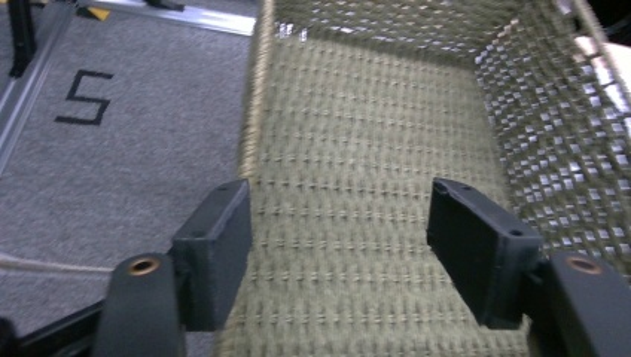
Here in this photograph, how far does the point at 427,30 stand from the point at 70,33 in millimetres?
1134

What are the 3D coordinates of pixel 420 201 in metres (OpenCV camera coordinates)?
(0.095, 0.021, 0.286)

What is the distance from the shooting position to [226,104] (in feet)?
3.346

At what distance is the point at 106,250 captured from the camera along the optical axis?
75.9 centimetres

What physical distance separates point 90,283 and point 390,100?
2.532 ft

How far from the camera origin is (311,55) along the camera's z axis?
332mm

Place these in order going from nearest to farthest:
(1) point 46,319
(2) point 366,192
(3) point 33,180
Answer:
(2) point 366,192, (1) point 46,319, (3) point 33,180

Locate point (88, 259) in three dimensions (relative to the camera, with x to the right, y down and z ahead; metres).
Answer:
(-0.523, 0.190, 0.742)

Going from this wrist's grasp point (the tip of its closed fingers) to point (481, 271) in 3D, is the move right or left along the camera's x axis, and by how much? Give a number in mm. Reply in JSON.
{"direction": "right", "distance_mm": 29}

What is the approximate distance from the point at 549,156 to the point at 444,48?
0.565 ft

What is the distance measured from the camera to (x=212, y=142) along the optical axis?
3.117ft

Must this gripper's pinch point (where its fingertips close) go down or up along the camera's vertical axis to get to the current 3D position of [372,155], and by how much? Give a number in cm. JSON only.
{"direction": "up", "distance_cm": 2.7}

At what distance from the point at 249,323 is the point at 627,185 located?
0.271 meters

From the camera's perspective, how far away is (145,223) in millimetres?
805

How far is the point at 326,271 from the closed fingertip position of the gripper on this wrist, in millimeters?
145

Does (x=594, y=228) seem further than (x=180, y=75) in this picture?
No

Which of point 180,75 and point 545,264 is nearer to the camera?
point 545,264

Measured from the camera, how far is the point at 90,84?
940mm

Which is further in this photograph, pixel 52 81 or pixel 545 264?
pixel 52 81

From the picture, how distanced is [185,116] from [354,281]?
0.874 metres

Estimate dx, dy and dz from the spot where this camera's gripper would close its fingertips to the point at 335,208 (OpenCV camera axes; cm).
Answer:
(0.7, 1.9, 15.3)

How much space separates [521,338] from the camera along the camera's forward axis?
0.823ft

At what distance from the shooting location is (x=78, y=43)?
0.988 meters

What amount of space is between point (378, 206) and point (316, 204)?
0.055 metres

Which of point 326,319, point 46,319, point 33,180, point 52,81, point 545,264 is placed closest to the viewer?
point 545,264

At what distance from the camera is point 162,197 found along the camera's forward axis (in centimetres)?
84.6

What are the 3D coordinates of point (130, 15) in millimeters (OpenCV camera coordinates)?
(-622, -551, 1082)
